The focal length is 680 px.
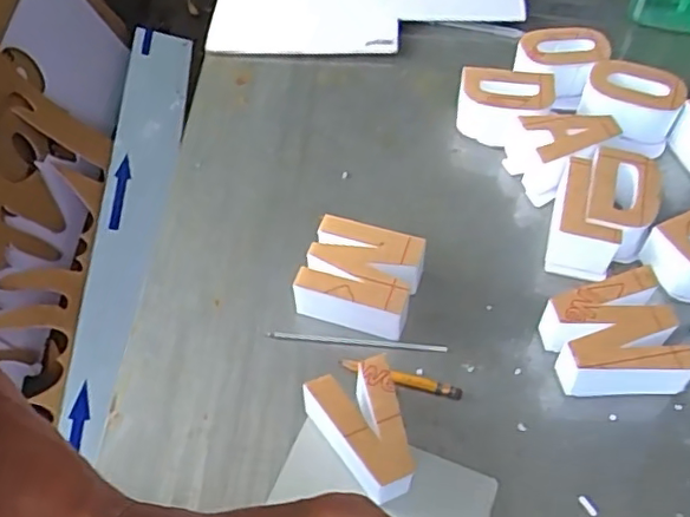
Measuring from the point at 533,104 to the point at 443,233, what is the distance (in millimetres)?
142

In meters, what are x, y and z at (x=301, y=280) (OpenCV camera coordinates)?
(-0.032, 0.016, 0.499)

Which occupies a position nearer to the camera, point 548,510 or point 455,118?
point 548,510

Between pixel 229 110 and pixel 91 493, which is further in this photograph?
pixel 229 110

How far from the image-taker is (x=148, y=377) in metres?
0.49

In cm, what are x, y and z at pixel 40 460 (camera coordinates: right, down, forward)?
(-10.9, 7.3, 24.3)

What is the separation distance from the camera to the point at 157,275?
0.55 metres

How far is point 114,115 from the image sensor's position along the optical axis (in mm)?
1750

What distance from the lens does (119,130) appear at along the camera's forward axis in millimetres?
1759

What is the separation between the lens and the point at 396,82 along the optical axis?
2.266ft

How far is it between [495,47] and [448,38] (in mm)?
55

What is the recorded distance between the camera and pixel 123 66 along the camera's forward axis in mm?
1725

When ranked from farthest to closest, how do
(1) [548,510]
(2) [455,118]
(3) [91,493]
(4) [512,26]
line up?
(4) [512,26] → (2) [455,118] → (1) [548,510] → (3) [91,493]

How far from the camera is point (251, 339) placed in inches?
20.51

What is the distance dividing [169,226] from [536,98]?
33.9cm

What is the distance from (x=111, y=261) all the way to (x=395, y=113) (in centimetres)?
133.4

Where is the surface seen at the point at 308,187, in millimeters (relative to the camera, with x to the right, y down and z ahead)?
(-32, -64, 607)

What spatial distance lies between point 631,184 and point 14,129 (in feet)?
4.12

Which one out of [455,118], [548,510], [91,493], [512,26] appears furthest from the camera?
[512,26]

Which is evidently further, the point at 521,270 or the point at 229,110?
the point at 229,110

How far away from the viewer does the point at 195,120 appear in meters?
0.66

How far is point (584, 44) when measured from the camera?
0.67 meters

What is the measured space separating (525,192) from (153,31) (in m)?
1.47
